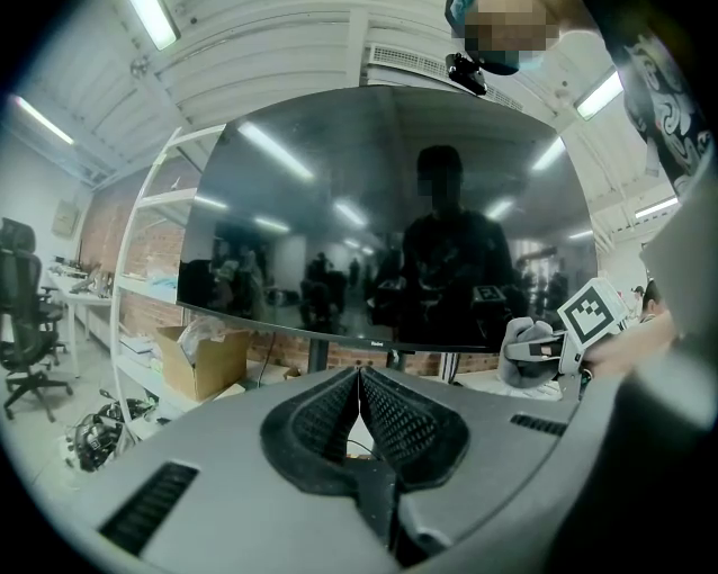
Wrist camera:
Are the camera and the point at (280, 170) less than 0.69 m apart? Reply YES or NO. YES
Which is farther out, the point at (270, 177) or the point at (464, 185)? the point at (270, 177)
If I'm looking through this camera, how far away is the TV screen at (382, 213)? 0.318 m
Camera-to-point at (422, 358) range? 1.212 m
What is the Euclidean distance between the TV screen at (382, 213) and the point at (341, 223)? 0.083 m
distance from camera to the point at (341, 223)? 0.329 m
Tell me whether the point at (323, 164) is closer to the camera than the point at (515, 312). Reply YES or NO. NO
